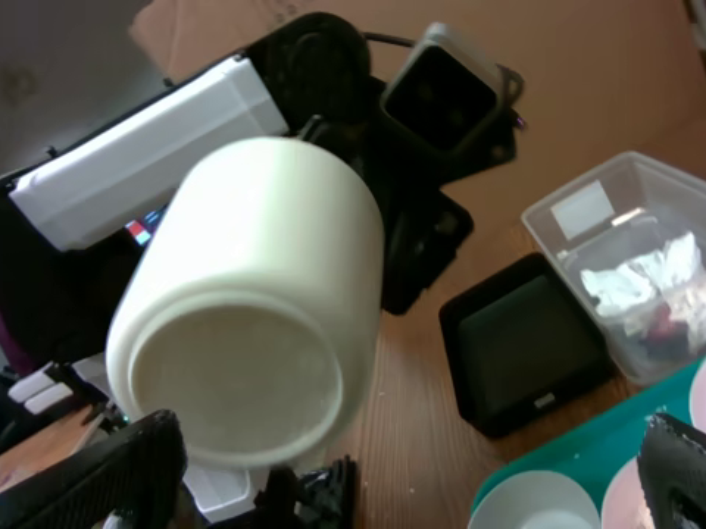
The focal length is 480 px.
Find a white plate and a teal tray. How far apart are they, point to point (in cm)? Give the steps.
White plate: pixel (537, 500), depth ≈ 43.3 cm
Teal tray: pixel (593, 450), depth ≈ 46.5 cm
Offset in the image plane ≈ 7.1 cm
Depth offset = 46.5 - 43.3 = 3.2 cm
Straight-line distance = sqrt(offset in the image plane^2 + depth offset^2) = sqrt(7.1^2 + 3.2^2) = 7.8 cm
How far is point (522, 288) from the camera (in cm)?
75.4
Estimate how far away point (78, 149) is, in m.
0.30
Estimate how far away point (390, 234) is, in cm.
20.1
